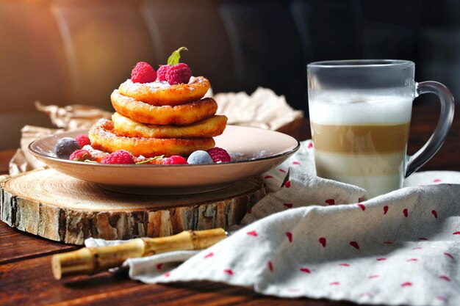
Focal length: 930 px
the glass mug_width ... 11.5 cm
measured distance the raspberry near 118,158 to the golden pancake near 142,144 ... 3.5 cm
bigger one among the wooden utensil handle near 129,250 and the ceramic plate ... the ceramic plate
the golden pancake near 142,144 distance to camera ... 71.2 cm
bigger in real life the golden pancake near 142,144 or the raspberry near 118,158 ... the golden pancake
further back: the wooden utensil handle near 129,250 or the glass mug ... the glass mug
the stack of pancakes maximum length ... 10.5 cm
